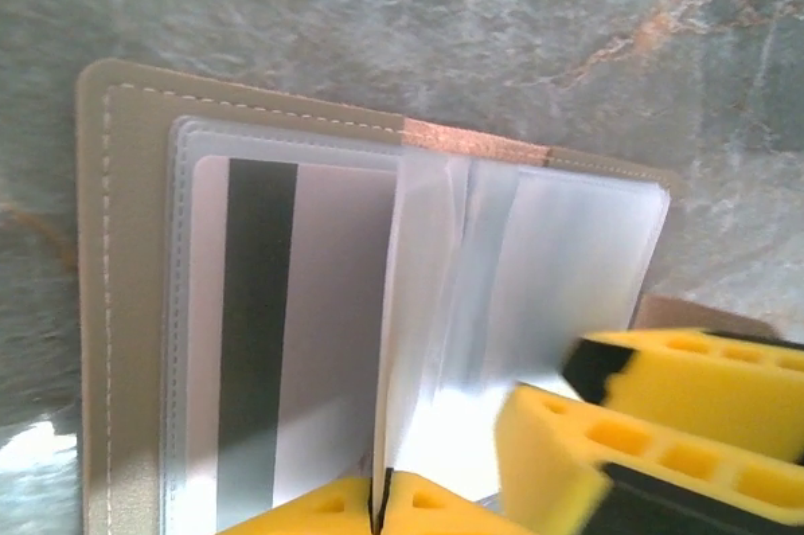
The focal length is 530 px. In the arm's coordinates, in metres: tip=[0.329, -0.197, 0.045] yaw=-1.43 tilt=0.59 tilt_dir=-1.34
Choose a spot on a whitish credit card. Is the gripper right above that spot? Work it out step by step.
Whitish credit card: at (336, 321)
Where the gripper would land: (305, 427)
Gap right in the picture ≈ 0.009 m
Gap up in the picture ≈ 0.022 m
Picture right, in the arm's axes = (cos(yaw), sin(yaw)) = (cos(-1.43), sin(-1.43)) = (0.140, -0.990)
Picture up, in the arm's axes = (-sin(yaw), cos(yaw)) = (0.990, 0.140)
Move = gap right · picture right + gap up · picture up = 0.009 · (0.140, -0.990) + 0.022 · (0.990, 0.140) = (0.023, -0.006) m
Target = tip + move = (0.329, -0.197) + (0.023, -0.006) = (0.352, -0.203) m
Length of the move = √(0.023² + (-0.006)²) = 0.024 m
Lined up (within 0.02 m)? 0.024 ≥ 0.02, so no
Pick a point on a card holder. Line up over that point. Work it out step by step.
Card holder: at (118, 268)
Where the gripper would land: (305, 427)
Gap right in the picture ≈ -0.030 m
Gap up in the picture ≈ 0.041 m
Picture right, in the arm's axes = (cos(yaw), sin(yaw)) = (cos(-1.43), sin(-1.43)) = (0.140, -0.990)
Picture up, in the arm's axes = (-sin(yaw), cos(yaw)) = (0.990, 0.140)
Move = gap right · picture right + gap up · picture up = -0.030 · (0.140, -0.990) + 0.041 · (0.990, 0.140) = (0.036, 0.035) m
Target = tip + move = (0.329, -0.197) + (0.036, 0.035) = (0.365, -0.162) m
Length of the move = √(0.036² + 0.035²) = 0.050 m
Lined up before moving (within 0.02 m)? 0.050 ≥ 0.02, so no
